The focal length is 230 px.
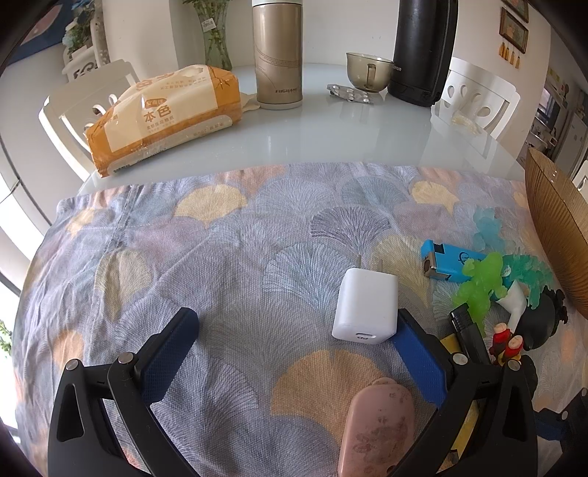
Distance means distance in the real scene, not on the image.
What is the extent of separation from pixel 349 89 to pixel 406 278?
0.389 meters

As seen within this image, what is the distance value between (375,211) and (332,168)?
5.9cm

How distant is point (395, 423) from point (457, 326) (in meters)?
0.059

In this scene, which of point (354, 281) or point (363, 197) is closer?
point (354, 281)

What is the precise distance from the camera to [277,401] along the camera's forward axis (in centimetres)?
8.8

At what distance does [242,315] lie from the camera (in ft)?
0.374

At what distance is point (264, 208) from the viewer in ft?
0.522

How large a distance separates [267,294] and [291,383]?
0.050m

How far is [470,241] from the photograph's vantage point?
143 millimetres

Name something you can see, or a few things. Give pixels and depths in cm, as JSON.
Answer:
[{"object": "fan-print cloth", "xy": [220, 257], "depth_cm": 13.5}]

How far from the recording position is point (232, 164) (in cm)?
19.9

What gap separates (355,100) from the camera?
1.073 ft

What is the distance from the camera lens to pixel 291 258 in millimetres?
135

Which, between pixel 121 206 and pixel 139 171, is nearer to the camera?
pixel 121 206

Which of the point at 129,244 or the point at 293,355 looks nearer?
the point at 293,355

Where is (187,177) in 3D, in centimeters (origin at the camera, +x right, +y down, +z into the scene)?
(-9.4, -6.1, 18.3)

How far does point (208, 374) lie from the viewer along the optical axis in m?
0.094

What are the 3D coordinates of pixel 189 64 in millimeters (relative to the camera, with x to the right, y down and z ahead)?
(-321, -568, 486)
